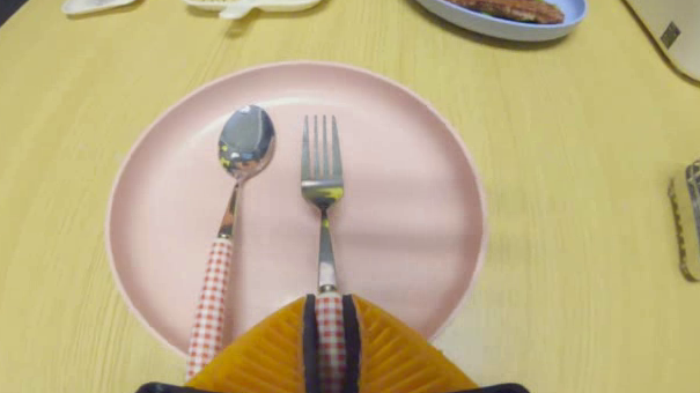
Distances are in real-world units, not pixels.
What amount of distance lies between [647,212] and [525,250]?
0.369ft

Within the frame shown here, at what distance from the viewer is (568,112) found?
24.7cm

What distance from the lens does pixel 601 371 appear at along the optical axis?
0.155 metres

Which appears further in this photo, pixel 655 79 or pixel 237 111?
pixel 655 79

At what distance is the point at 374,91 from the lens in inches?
8.78

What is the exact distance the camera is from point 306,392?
85mm

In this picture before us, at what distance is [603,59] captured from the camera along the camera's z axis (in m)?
0.280

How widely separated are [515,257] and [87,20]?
497mm

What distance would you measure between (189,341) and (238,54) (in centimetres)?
24.2

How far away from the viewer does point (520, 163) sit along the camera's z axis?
0.226 metres

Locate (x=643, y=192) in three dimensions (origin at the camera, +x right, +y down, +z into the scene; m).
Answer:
(0.216, 0.008, 0.211)

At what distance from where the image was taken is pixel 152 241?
0.617ft

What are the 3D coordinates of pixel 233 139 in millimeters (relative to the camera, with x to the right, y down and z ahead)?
(-69, -37, 209)

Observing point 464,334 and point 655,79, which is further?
point 655,79

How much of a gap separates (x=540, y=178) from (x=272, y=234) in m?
0.170

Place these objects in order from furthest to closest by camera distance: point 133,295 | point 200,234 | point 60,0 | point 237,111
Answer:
point 60,0 → point 237,111 → point 200,234 → point 133,295

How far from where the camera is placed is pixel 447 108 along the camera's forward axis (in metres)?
0.248

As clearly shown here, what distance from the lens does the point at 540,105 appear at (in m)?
0.250

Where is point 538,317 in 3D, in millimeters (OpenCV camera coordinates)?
(103, 81, 178)

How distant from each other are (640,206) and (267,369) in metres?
0.258

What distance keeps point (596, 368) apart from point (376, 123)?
0.741ft

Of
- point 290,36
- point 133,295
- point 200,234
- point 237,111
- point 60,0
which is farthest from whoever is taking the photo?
point 60,0

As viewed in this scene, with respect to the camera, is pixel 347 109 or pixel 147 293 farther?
pixel 347 109
